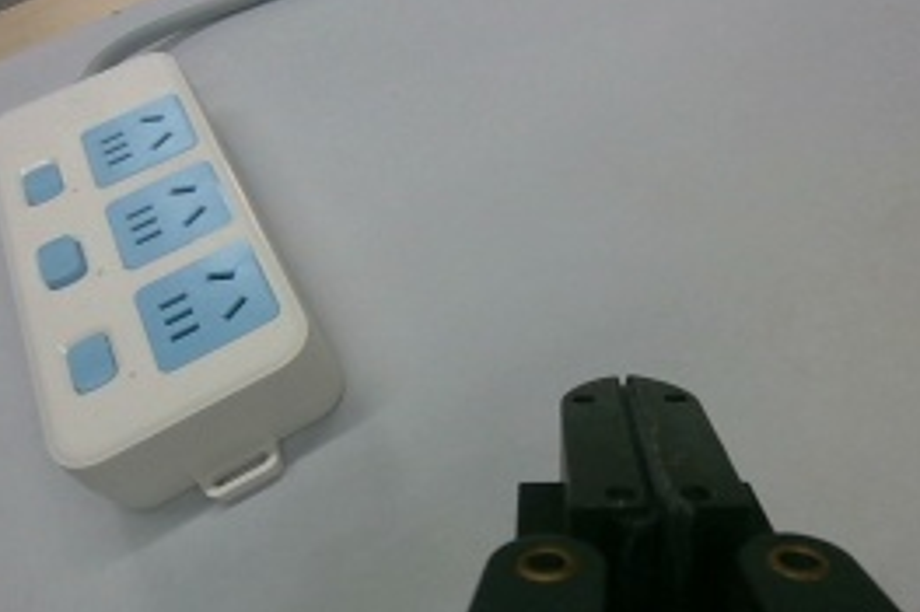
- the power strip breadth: 0.070 m.
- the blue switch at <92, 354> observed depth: 0.200 m.
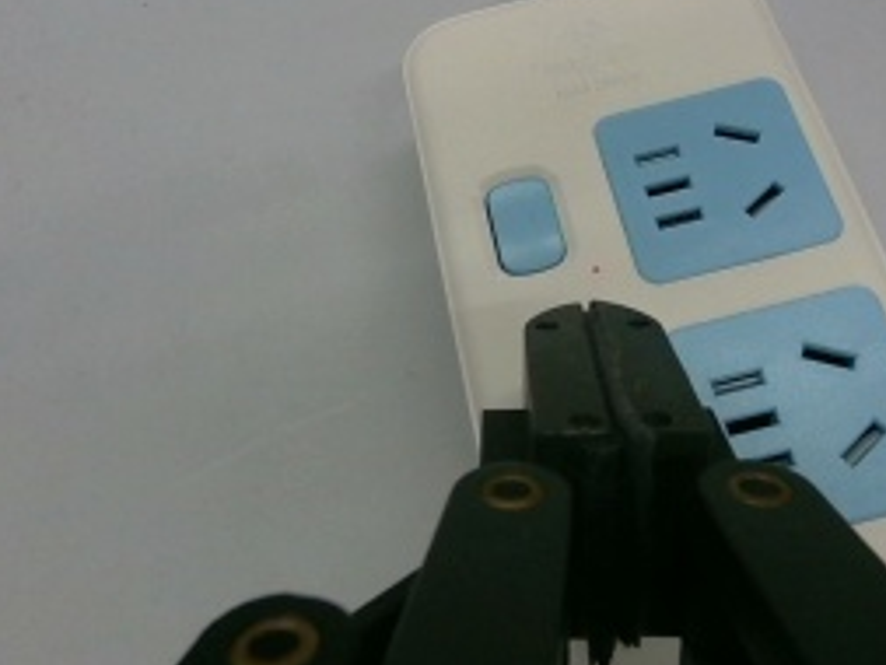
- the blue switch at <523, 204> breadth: 0.011 m.
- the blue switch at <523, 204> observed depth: 0.130 m.
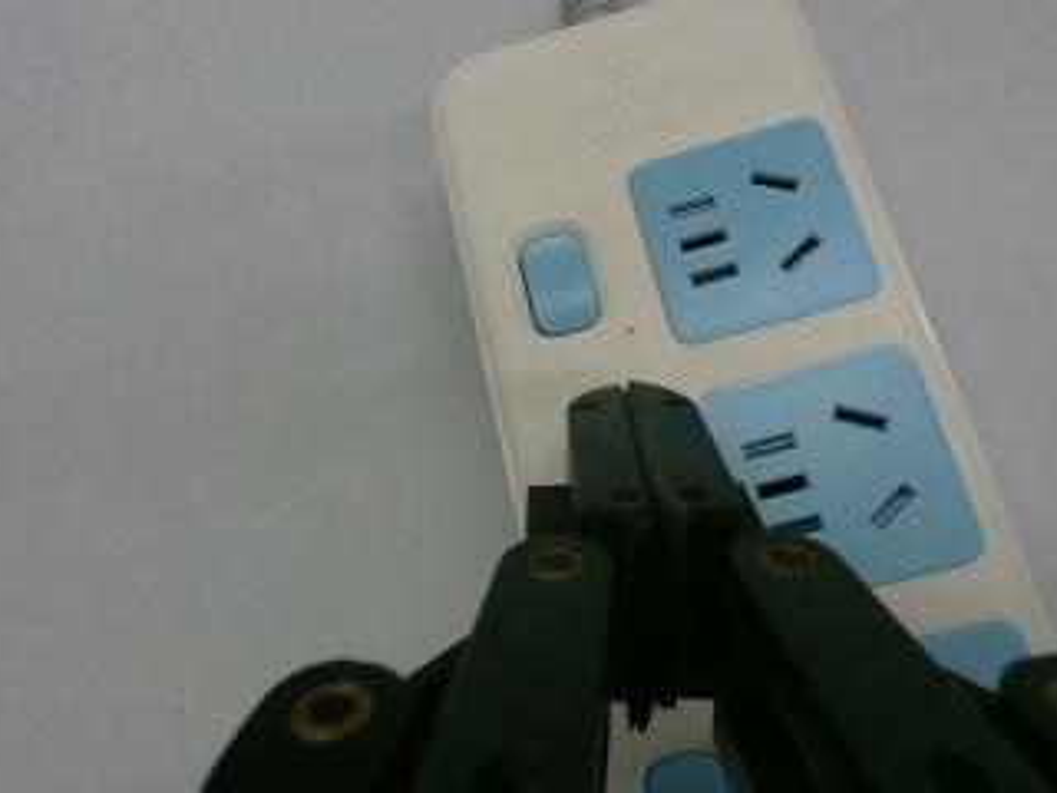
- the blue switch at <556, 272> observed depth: 0.121 m.
